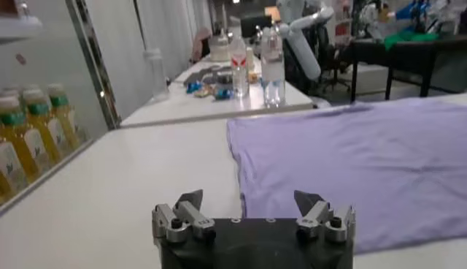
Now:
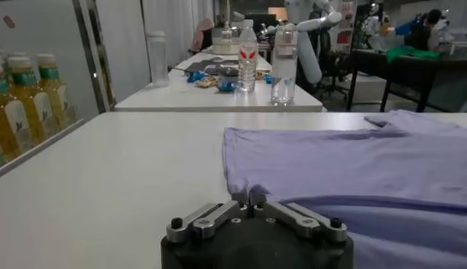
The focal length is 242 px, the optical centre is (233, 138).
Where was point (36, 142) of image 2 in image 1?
[52, 163]
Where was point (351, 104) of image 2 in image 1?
[355, 95]
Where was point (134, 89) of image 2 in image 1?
[140, 104]
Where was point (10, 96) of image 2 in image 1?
[27, 126]
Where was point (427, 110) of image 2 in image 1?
[431, 93]
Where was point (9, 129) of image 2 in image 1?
[29, 155]
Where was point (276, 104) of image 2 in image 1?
[268, 106]
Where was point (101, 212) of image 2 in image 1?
[112, 217]
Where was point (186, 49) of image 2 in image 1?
[187, 59]
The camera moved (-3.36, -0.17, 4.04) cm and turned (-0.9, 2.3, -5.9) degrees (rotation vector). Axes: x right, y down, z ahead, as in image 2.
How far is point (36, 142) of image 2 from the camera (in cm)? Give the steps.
Same point in image 1: (52, 163)
Lens distortion: small
Corrected for the turn = (52, 163) rotated by (0.9, -2.3, 5.9) degrees = (35, 140)
Disparity in y = 140 - 142 = -2 px, too small to triangulate
Depth by eye ~ 56.9 cm
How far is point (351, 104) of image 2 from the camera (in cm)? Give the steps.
Same point in image 1: (355, 95)
Lens distortion: small
Corrected for the turn = (355, 95) rotated by (0.9, -2.3, 5.9) degrees = (347, 104)
Disparity in x = 347 - 351 = -4 px, too small to triangulate
Depth by eye ~ 318.2 cm
